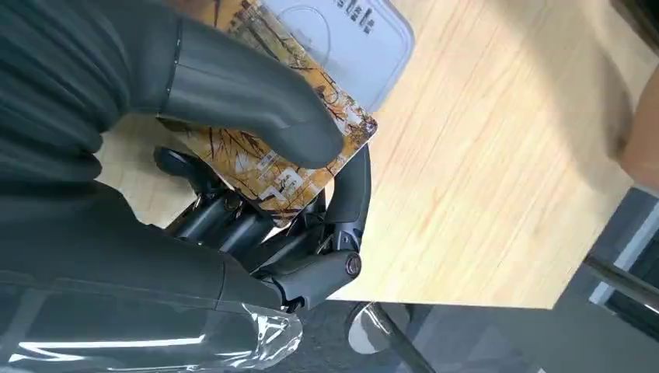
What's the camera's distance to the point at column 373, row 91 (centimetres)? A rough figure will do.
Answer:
Maybe 15 cm.
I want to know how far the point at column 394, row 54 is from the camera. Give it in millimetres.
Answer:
The point at column 394, row 54 sits about 151 mm away.
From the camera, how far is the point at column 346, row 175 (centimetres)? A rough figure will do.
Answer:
Depth: 14 cm.
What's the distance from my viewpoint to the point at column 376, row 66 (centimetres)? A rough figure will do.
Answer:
I'd say 15 cm.
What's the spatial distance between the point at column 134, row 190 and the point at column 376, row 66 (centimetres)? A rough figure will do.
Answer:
13 cm or so.
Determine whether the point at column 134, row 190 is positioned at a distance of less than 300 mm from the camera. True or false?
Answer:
True
